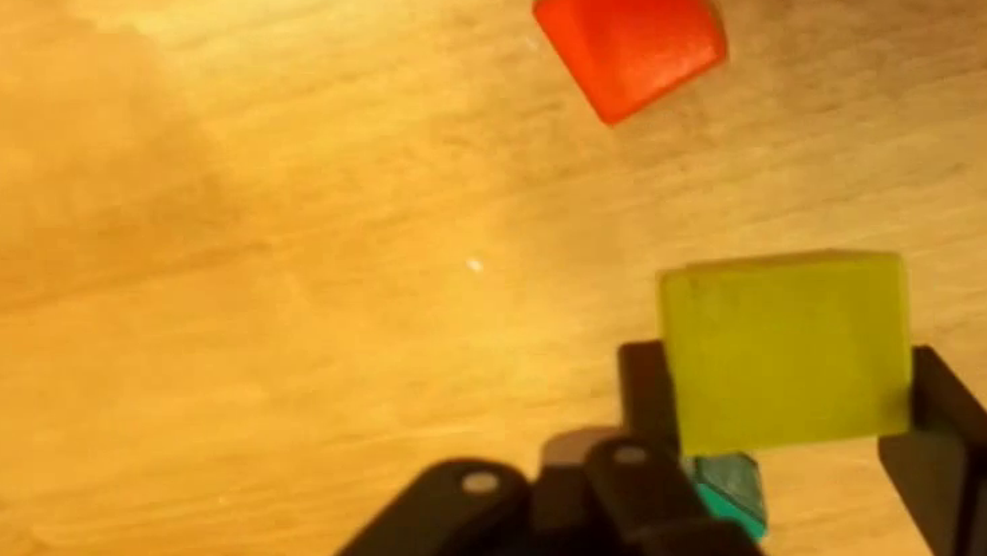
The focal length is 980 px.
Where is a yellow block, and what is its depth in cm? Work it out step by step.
Pixel: (788, 324)
Edges: (668, 364), (908, 339)
Size in pixels = √((908 − 668)² + (364 − 339)²) = 241 px
Actual size ≈ 3.8 cm
Distance = focal length × actual size / size in pixels = 980 × 3.8 / 241 = 15.5 cm
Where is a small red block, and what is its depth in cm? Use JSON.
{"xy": [627, 19], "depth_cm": 24.0}
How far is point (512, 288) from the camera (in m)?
0.318
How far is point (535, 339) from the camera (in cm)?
32.8
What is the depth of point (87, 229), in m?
0.309
